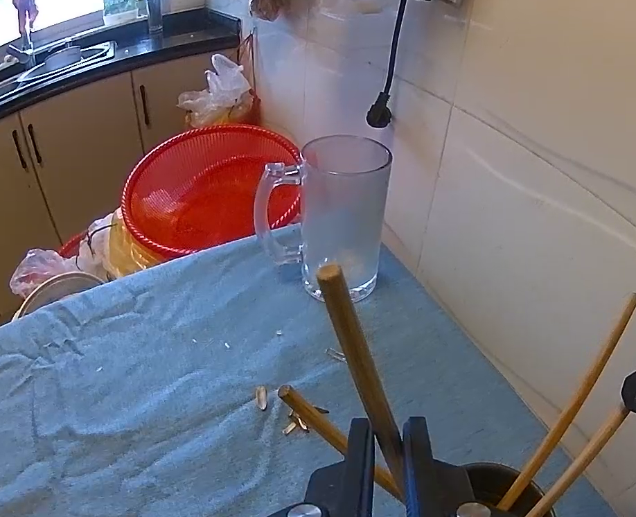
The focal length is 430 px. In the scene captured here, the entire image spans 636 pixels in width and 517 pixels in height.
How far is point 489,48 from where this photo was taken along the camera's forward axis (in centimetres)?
40.3

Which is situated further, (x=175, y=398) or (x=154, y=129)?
(x=154, y=129)

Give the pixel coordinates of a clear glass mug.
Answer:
(344,218)

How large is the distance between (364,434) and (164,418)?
0.918ft

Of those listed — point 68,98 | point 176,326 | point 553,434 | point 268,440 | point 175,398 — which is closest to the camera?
point 553,434

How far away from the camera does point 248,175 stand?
0.87 m

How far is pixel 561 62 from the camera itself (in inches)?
12.89

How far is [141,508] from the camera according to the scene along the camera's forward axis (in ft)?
0.87

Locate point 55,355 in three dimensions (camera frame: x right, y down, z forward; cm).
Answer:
(-27.9, 8.7, 37.6)

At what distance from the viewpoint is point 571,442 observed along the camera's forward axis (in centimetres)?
42.4

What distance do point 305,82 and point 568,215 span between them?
65.0 centimetres

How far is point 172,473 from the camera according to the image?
0.29 m

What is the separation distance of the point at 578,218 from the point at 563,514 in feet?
0.92

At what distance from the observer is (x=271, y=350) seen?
38.6 centimetres

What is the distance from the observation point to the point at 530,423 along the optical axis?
0.32 meters

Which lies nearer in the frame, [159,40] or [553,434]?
[553,434]

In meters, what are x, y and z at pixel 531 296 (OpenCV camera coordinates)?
(0.247, 0.040, 0.449)

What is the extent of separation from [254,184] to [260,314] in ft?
1.60
